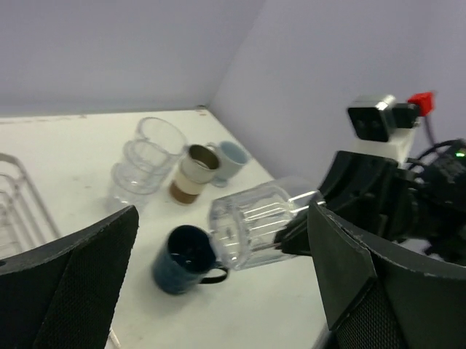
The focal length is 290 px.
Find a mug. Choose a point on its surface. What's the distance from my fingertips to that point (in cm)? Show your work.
Where the fingertips would meet: at (221, 223), depth ≈ 14.8 cm
Mug: at (234, 156), depth ≈ 72.8 cm
Ahead = object depth - fingertip depth = 72.8 - 14.8 = 58.0 cm
Right of the fingertips ≈ -0.1 cm
Down from the fingertips ≈ -7.6 cm
Total distance = √(ahead² + right² + down²) = √(58.0² + (-0.1)² + (-7.6)²) = 58.5 cm
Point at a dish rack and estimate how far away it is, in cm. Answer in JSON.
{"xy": [28, 227], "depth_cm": 42.5}
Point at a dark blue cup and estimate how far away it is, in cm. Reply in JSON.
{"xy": [196, 262], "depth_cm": 49.8}
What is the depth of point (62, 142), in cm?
57.1
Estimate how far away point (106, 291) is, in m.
0.116
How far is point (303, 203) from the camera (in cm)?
25.7
